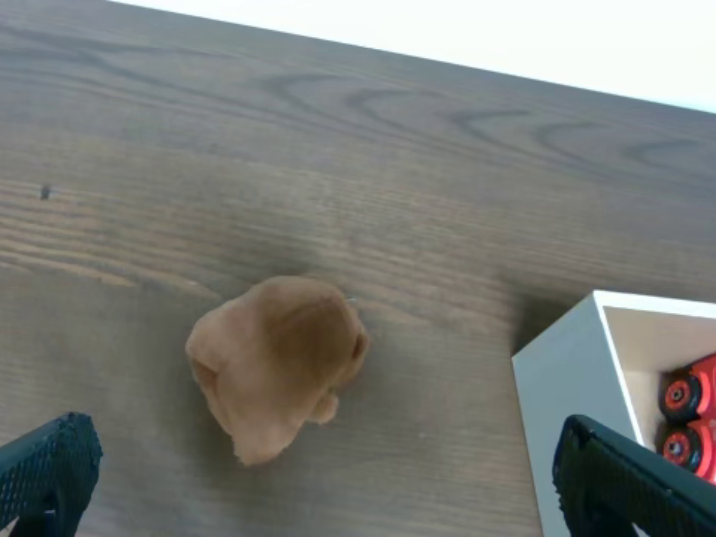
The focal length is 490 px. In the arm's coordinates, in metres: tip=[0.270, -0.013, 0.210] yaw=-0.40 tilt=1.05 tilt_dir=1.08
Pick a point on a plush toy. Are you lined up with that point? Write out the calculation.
Plush toy: pixel (278, 345)
Spot straight below the gripper: below the picture
Error right in the picture ~ 0.002 m
Error up in the picture ~ 0.085 m
Picture right, in the arm's axes = (cos(yaw), sin(yaw)) = (cos(-0.40), sin(-0.40)) = (0.921, -0.389)
Picture up, in the arm's axes = (-sin(yaw), cos(yaw)) = (0.389, 0.921)
Move = error right * picture right + error up * picture up = 0.002 * (0.921, -0.389) + 0.085 * (0.389, 0.921) = (0.035, 0.078) m
Goal = tip + move = (0.270, -0.013) + (0.035, 0.078) = (0.305, 0.065) m
Distance to move = sqrt(0.035**2 + 0.078**2) = 0.085 m
Lined up (within 0.02 m)? 0.085 >= 0.02, so no
